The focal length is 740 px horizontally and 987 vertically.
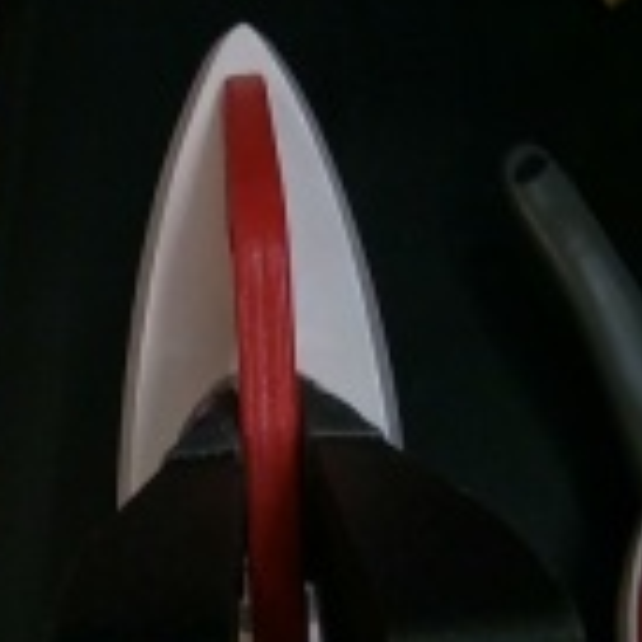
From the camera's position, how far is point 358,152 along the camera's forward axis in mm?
304

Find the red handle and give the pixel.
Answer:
[255,321]

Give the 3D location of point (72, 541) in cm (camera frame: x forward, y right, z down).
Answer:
(25.7, -9.0, 6.0)

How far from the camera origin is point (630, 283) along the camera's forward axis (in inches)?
9.69

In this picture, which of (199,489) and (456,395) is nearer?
(199,489)

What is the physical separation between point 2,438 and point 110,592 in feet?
0.706

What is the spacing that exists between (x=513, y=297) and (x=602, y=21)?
11.0 cm

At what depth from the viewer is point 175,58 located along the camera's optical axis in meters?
0.320

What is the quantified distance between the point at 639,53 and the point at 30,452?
274mm

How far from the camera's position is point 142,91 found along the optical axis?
314 mm

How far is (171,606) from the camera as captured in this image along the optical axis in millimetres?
75

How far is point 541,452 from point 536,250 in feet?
0.178

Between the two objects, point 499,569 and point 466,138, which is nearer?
point 499,569

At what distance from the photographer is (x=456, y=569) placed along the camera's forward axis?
0.268ft

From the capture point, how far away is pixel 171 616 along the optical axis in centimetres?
7.4

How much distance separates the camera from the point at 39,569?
0.253 m

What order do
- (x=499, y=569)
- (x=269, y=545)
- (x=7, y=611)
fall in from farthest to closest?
(x=7, y=611) → (x=269, y=545) → (x=499, y=569)

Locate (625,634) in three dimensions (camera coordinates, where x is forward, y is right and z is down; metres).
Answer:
(0.219, 0.086, 0.067)
